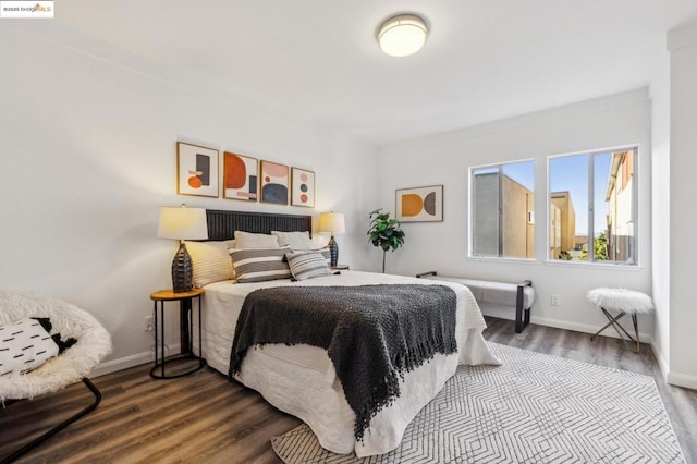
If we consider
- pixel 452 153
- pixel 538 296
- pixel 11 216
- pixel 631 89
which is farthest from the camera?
pixel 452 153

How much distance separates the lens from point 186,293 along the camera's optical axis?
2504 millimetres

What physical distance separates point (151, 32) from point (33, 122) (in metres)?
1.04

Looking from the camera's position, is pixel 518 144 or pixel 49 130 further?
pixel 518 144

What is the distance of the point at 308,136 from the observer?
164 inches

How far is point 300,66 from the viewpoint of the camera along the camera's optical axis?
277cm

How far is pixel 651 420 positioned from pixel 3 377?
3.52 m

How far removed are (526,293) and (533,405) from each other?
1820mm

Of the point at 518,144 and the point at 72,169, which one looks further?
the point at 518,144

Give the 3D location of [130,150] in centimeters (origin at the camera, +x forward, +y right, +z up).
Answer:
(263, -184, 68)

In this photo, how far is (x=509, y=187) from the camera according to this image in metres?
4.30

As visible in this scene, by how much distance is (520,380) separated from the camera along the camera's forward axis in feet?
7.72

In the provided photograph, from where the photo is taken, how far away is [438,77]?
296 cm

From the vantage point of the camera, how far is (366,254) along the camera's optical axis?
5.16 meters

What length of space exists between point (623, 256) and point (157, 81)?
5.06 metres

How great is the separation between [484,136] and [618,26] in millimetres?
2049

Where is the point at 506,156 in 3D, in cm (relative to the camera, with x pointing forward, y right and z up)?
(409, 208, 99)

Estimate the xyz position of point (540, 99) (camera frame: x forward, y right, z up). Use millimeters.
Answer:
(3453, 2127, 1464)

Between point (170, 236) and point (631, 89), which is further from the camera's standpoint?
point (631, 89)

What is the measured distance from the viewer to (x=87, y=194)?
7.91 feet

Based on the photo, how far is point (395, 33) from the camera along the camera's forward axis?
217cm

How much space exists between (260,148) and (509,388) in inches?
130

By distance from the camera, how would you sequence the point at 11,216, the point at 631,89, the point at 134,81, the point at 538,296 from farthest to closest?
the point at 538,296, the point at 631,89, the point at 134,81, the point at 11,216
